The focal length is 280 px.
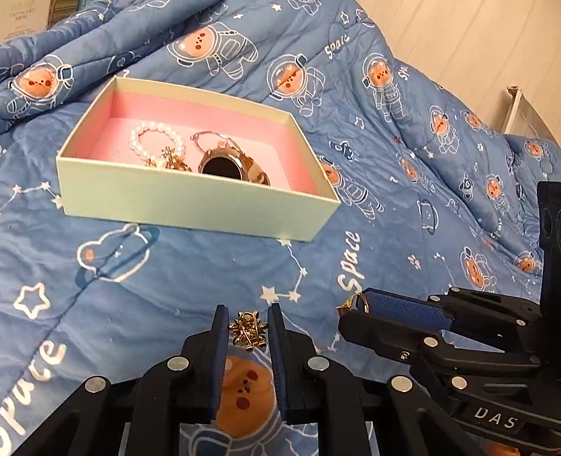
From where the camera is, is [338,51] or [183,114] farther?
[338,51]

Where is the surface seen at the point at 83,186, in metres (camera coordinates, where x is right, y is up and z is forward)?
(-0.119, 0.027, 0.134)

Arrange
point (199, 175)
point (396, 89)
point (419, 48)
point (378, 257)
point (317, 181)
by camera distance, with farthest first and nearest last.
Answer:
point (419, 48) → point (396, 89) → point (378, 257) → point (317, 181) → point (199, 175)

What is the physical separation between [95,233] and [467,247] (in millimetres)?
497

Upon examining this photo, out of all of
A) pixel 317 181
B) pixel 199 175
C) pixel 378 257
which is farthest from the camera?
pixel 378 257

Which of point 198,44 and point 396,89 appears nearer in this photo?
point 198,44

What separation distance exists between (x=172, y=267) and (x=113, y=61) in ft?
0.837

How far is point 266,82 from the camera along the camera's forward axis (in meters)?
0.347

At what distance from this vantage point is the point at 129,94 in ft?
0.734

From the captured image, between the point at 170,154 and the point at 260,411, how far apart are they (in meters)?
0.213

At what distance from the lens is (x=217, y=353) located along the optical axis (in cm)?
8.3

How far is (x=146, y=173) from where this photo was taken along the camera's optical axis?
143 millimetres

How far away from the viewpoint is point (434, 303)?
137 millimetres

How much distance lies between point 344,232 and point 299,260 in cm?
7.3

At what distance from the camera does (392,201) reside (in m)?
0.364

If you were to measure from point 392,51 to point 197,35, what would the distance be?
121.0 centimetres

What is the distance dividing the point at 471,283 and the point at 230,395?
0.383 metres

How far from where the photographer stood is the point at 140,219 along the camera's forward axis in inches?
6.57

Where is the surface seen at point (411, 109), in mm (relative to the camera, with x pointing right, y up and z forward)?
(271, 239, 473)

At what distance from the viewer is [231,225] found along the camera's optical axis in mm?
195

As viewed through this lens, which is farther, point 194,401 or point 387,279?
point 387,279

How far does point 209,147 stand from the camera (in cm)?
26.4

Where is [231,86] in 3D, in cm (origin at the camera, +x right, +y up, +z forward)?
(-6.0, 19.0, 32.7)
